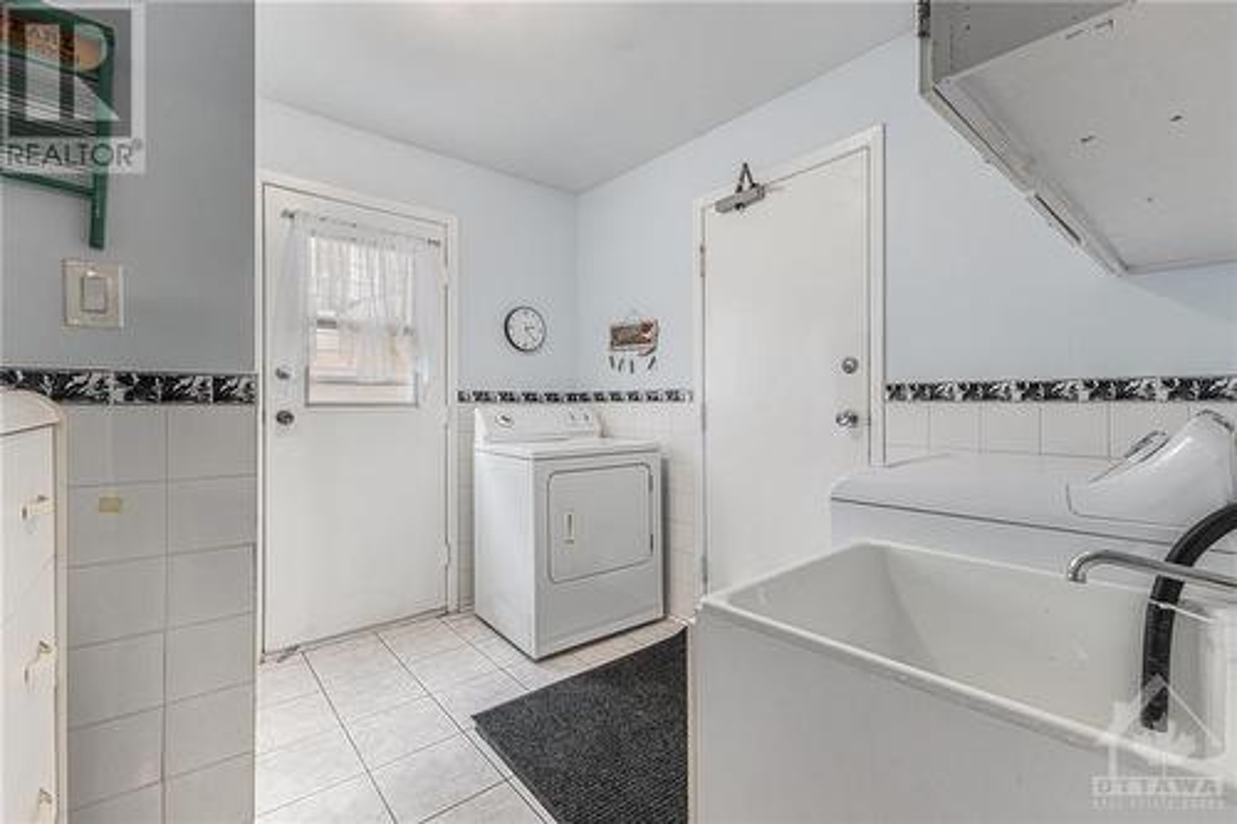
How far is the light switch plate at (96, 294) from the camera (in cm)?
108.0
